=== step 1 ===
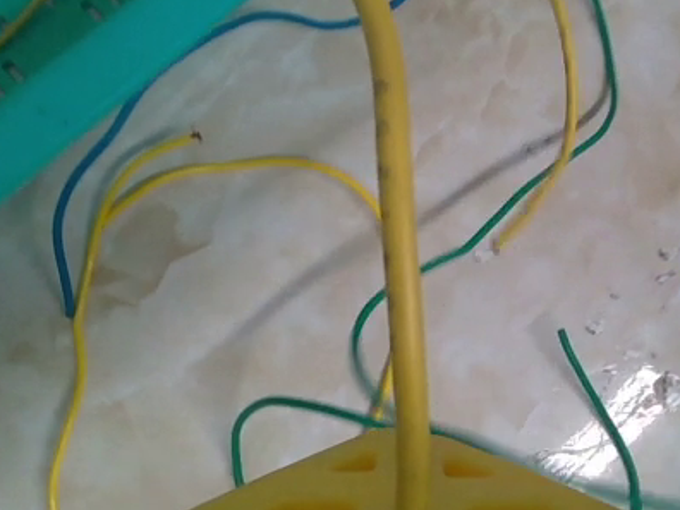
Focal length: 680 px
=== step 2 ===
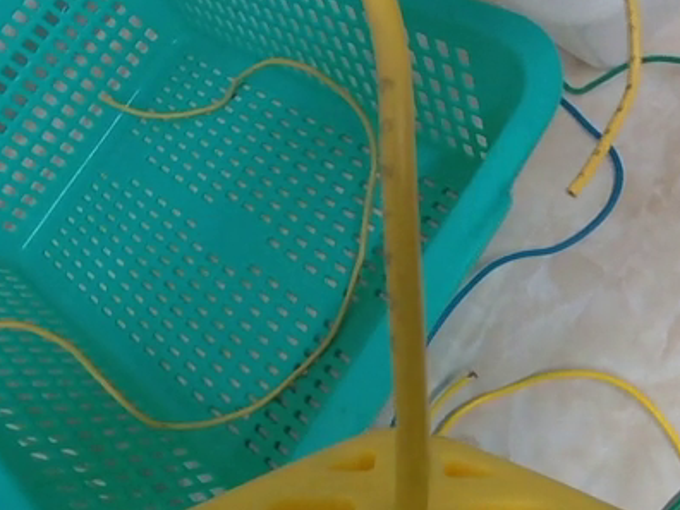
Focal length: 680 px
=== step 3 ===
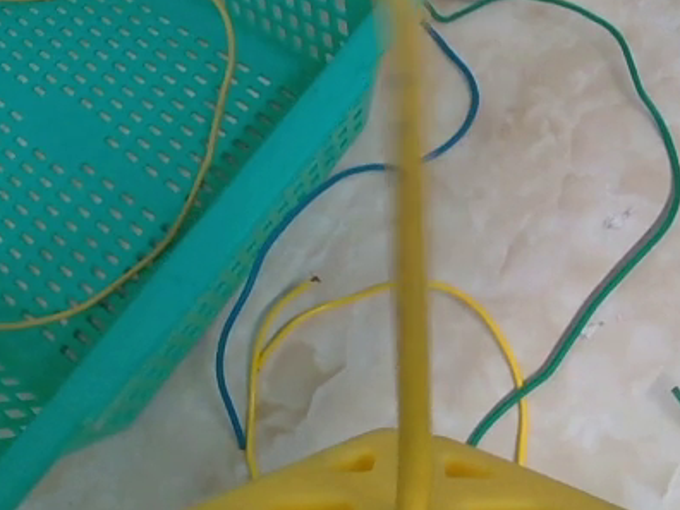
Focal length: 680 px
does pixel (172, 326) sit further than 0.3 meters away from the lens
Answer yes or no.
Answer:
No.
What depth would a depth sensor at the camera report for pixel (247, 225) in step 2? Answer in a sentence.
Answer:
Pixel (247, 225) in step 2 sits about 0.40 meters away.
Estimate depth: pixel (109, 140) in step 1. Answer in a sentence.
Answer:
That's 0.26 meters.
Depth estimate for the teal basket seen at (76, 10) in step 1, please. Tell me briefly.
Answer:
Close to 0.26 meters.
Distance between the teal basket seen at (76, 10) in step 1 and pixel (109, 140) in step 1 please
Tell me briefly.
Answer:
Looks like 0.05 meters.
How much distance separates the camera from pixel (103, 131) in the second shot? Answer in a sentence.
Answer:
It's 0.47 meters away.
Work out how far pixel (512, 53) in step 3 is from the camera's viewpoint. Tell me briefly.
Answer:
Estimated at 0.33 meters.
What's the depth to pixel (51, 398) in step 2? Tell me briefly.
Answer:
About 0.34 meters from the camera.
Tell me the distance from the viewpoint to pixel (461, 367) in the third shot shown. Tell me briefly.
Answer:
About 0.29 meters from the camera.
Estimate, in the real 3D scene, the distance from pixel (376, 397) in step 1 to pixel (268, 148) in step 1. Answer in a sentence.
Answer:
That's roughly 0.10 meters.
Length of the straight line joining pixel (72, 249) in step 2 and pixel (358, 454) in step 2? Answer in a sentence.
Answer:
That's roughly 0.41 meters.
